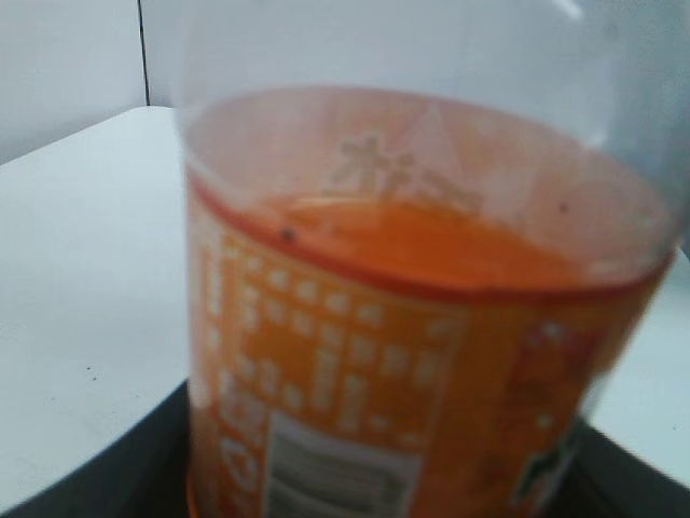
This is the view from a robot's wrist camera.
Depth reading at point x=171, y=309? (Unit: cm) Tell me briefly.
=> About 31.3 cm from the camera.
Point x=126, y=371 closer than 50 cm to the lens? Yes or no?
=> yes
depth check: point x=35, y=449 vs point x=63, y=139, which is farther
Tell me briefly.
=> Farther: point x=63, y=139
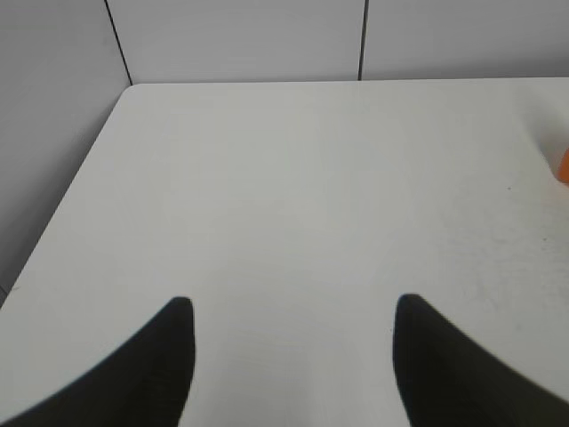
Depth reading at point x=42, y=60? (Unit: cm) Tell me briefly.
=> About 54.0 cm from the camera.
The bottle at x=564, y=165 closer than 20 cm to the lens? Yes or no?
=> no
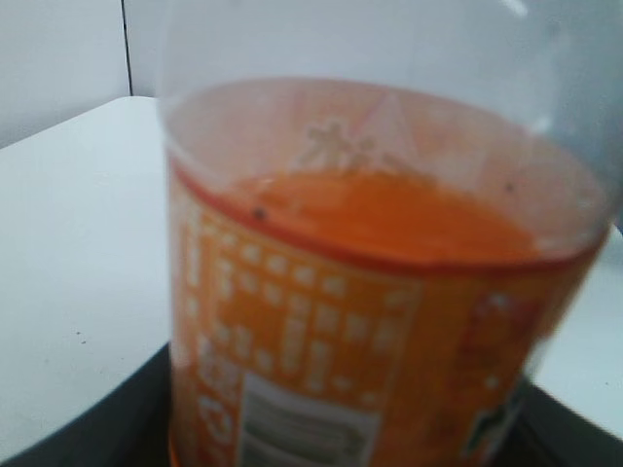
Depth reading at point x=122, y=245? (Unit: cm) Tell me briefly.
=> About 34.6 cm from the camera.
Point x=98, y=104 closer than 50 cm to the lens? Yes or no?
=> no
